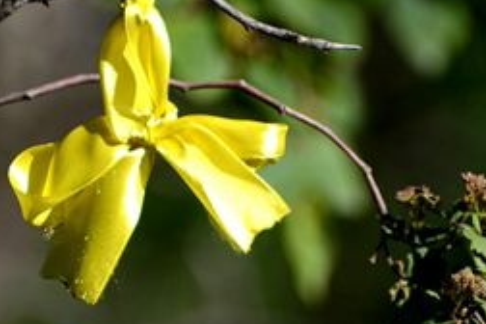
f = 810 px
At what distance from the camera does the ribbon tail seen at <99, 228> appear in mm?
347 millimeters
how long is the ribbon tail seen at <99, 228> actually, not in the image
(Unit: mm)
67 millimeters
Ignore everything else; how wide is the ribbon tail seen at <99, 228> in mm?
31 millimeters
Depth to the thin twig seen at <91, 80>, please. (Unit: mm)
363 millimeters
